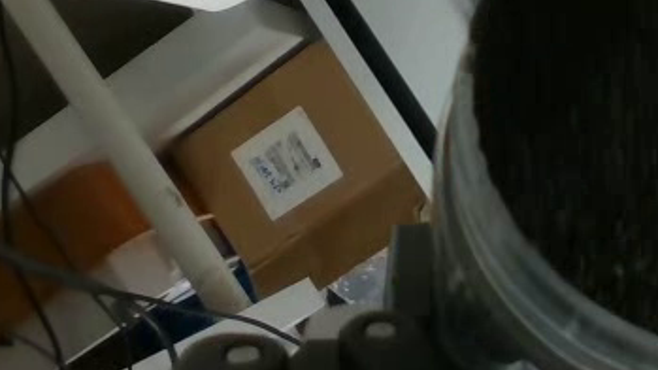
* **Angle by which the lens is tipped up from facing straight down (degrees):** 81
